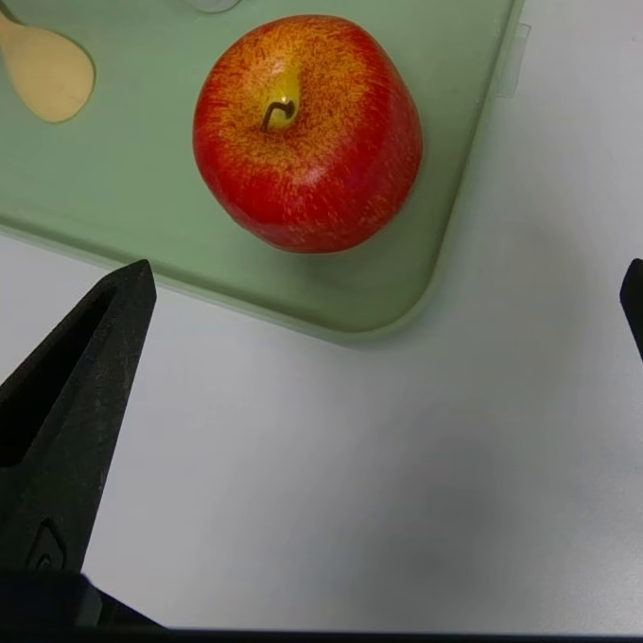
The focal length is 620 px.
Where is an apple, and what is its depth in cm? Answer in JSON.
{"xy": [306, 132], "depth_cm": 18.9}
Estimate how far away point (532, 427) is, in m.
0.223
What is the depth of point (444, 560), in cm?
22.8
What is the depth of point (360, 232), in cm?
21.4
